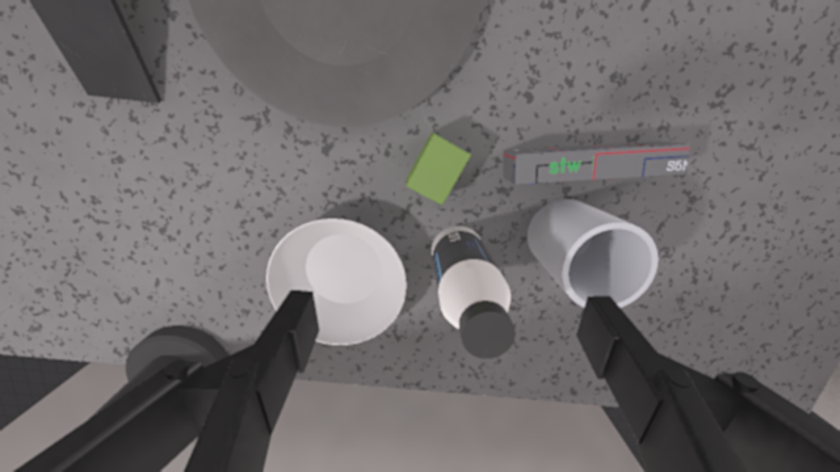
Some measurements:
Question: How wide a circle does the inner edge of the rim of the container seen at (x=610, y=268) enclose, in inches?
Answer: 2

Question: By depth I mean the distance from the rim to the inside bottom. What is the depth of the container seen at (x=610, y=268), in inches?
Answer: 3

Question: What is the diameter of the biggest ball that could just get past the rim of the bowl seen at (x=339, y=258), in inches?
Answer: 4

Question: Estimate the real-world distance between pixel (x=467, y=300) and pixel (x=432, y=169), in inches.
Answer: 4

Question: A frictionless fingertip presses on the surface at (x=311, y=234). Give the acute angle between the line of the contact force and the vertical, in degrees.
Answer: 53

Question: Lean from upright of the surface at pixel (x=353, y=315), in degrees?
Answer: 39

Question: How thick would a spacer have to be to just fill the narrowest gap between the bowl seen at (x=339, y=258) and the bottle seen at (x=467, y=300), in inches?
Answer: 1

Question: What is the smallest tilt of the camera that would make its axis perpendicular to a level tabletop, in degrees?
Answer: 18

